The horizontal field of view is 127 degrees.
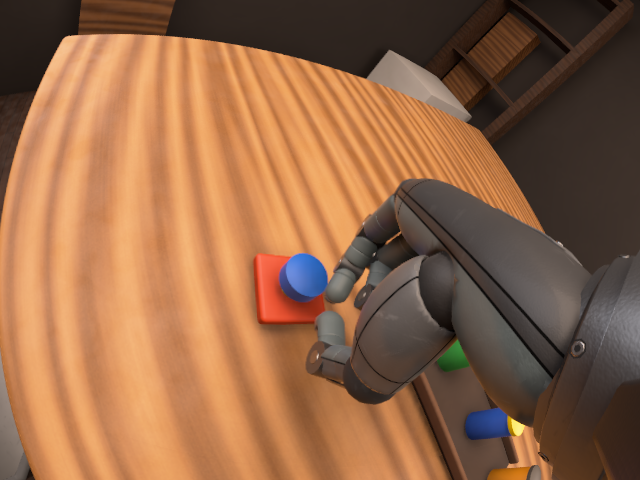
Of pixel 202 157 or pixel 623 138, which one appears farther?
pixel 623 138

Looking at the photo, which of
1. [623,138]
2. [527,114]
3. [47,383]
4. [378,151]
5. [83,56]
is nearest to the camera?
[47,383]

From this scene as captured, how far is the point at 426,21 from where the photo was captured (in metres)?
1.57

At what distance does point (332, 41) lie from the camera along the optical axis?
1556mm

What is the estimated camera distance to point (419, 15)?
4.942 ft

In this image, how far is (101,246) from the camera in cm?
18.2

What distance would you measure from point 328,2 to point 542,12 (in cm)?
181.4

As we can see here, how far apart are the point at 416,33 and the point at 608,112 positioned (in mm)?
1558

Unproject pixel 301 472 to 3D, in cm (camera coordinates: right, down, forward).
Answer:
(-1.4, 18.0, 17.3)

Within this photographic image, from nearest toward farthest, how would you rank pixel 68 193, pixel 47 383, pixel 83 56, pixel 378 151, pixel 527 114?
pixel 47 383
pixel 68 193
pixel 83 56
pixel 378 151
pixel 527 114

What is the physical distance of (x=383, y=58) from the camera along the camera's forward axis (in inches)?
66.98

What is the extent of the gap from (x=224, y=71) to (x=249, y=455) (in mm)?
466

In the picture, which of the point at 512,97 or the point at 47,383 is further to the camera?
the point at 512,97

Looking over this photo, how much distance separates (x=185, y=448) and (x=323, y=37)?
196.0 cm

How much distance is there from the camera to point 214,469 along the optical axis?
0.15 meters

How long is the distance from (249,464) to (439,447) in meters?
0.20

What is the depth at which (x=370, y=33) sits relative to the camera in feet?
5.17

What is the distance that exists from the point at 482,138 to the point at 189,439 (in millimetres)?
1316

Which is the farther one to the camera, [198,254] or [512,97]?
[512,97]

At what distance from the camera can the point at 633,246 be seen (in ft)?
3.86

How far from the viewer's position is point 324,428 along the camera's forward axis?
202mm

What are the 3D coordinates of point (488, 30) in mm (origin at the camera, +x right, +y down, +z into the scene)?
(1461, -1817, 1744)

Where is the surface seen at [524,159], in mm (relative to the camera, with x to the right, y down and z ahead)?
(1604, -631, 1817)
